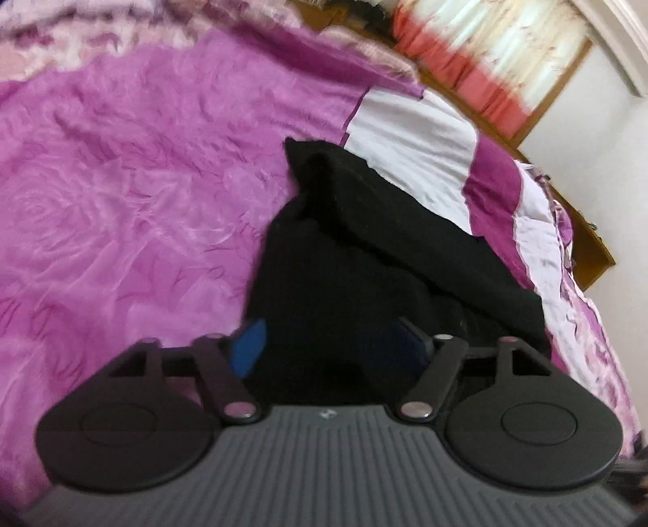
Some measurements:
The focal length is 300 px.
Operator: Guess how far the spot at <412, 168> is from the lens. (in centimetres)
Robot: Maybe 57.3 centimetres.
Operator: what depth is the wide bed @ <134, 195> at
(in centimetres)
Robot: Somewhere near 17.7 centimetres.
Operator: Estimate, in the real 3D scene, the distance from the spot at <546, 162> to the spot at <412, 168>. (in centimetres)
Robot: Approximately 292.4 centimetres.
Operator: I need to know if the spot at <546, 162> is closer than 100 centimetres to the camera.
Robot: no
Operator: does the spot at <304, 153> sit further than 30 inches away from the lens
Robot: no
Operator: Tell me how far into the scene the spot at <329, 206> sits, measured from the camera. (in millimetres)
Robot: Estimated at 273 millimetres.
